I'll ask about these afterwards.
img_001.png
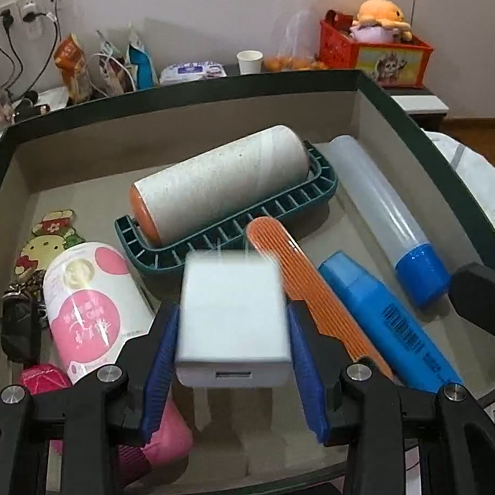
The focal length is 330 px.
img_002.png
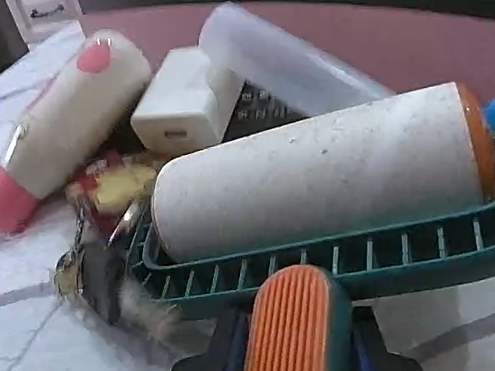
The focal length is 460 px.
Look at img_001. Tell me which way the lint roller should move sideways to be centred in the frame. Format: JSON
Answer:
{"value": "right"}
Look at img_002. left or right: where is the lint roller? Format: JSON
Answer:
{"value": "right"}
